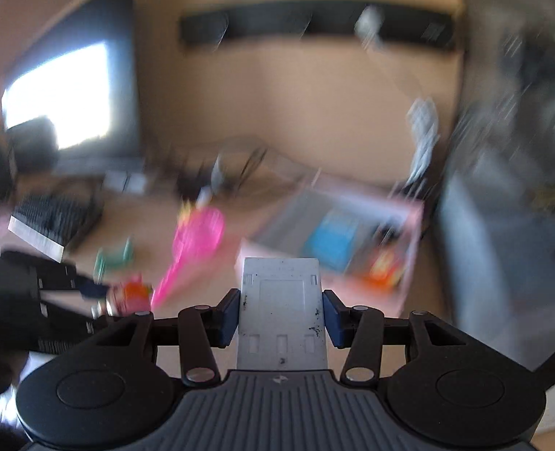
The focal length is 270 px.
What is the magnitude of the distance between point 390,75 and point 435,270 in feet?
1.045

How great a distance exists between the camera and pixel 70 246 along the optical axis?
0.404 metres

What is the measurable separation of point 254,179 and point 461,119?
0.423 m

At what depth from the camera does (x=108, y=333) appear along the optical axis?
0.068 m

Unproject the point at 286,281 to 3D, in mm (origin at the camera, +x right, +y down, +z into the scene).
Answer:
(4, 26, 126)

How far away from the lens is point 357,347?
68 millimetres

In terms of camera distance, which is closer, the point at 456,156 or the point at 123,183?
the point at 456,156

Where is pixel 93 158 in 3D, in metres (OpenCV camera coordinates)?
(-0.423, -0.155, 0.499)

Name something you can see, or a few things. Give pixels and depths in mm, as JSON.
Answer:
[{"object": "figurine", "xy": [131, 294], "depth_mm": 196}, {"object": "flat white plastic stand", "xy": [281, 312], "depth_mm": 115}, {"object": "keyboard", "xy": [55, 218], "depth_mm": 444}, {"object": "monitor", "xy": [70, 91], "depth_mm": 418}, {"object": "box", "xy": [414, 218], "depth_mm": 364}]

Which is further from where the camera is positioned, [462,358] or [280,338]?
[280,338]

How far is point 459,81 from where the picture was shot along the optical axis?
322 mm

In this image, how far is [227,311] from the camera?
10.0 centimetres

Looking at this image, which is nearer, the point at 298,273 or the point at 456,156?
the point at 298,273

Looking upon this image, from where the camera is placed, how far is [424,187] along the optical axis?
1.402 ft

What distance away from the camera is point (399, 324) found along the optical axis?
0.266ft

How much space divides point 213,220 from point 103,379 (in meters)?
0.376

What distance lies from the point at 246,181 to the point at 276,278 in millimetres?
470

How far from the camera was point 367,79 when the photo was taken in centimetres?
38.6
